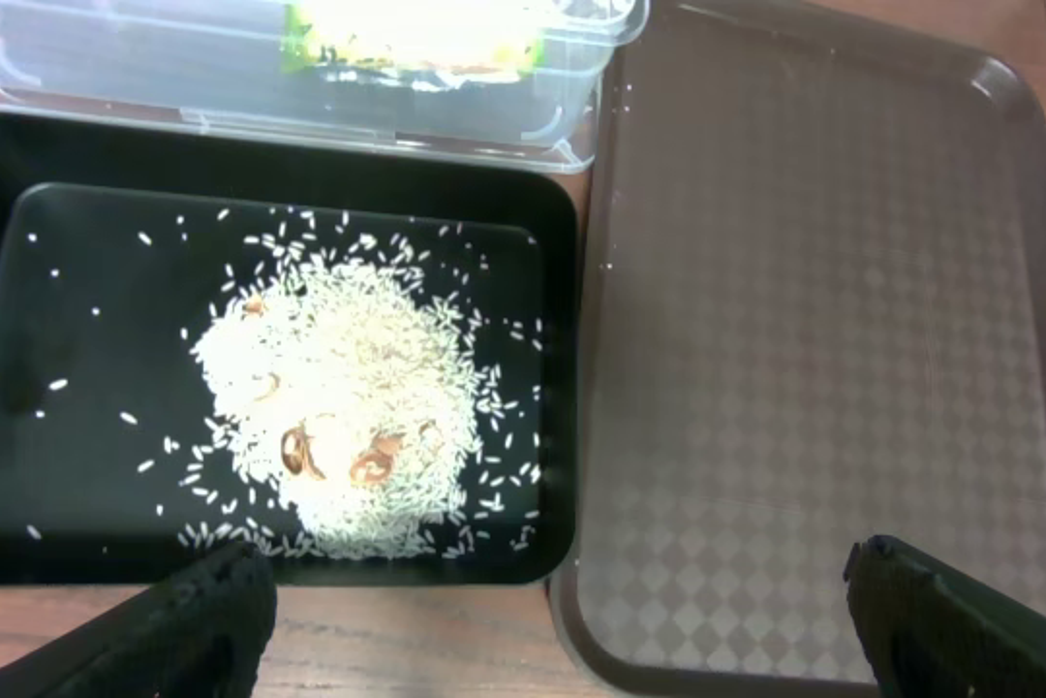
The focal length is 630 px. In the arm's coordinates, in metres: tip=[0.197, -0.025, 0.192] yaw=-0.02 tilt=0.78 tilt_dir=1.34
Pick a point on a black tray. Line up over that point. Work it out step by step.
Black tray: pixel (76, 183)
Where the gripper would land: (463, 554)
Offset right in the picture: about -0.191 m
Offset up in the picture: about 0.164 m
Picture right, in the arm's axes = (cos(yaw), sin(yaw)) = (cos(-0.02), sin(-0.02)) = (1.000, -0.020)
Picture up, in the arm's axes = (-sin(yaw), cos(yaw)) = (0.020, 1.000)
Move = offset right * picture right + offset up * picture up = -0.191 * (1.000, -0.020) + 0.164 * (0.020, 1.000) = (-0.188, 0.168) m
Goal = tip + move = (0.197, -0.025) + (-0.188, 0.168) = (0.009, 0.143) m
Distance to move = sqrt((-0.188)^2 + 0.168^2) = 0.252 m
Lined up already (within 0.02 m)? 0.252 >= 0.02, so no
